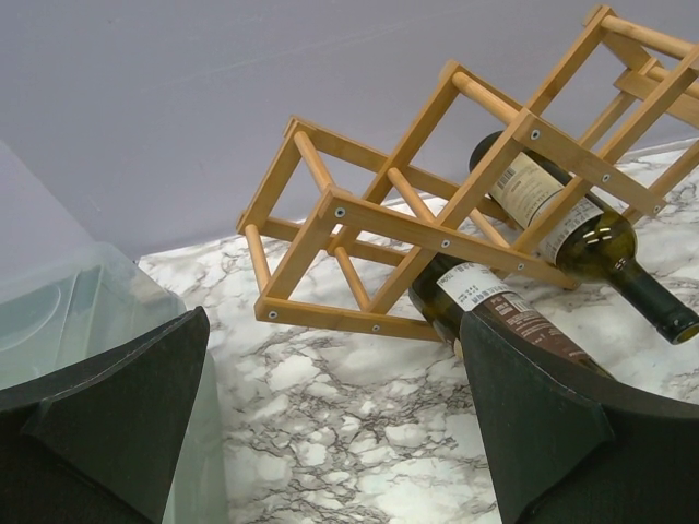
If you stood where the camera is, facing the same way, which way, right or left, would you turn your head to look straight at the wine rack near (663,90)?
right
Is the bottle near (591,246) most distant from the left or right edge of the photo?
left
